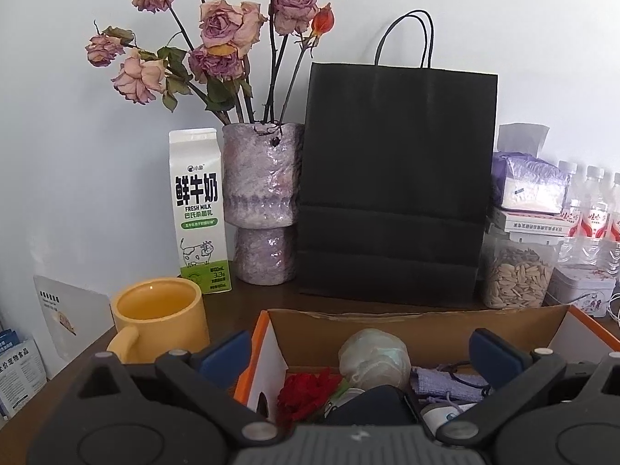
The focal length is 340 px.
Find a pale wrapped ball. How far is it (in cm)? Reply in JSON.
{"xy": [374, 361], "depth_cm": 26.2}
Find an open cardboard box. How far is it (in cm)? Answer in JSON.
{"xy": [408, 324], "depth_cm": 30.9}
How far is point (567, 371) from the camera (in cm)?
8.1
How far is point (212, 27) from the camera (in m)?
0.299
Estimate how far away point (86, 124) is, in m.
0.565
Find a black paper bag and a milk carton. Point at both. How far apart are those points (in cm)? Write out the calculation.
Black paper bag: at (395, 179), depth ≈ 43.9 cm
Milk carton: at (200, 212), depth ≈ 42.0 cm
Gap in the image plane ≈ 26.2 cm
Depth gap = 43.9 − 42.0 = 1.9 cm
Total distance = √(gap in the image plane² + depth gap²) = √(26.2² + 1.9²) = 26.3 cm
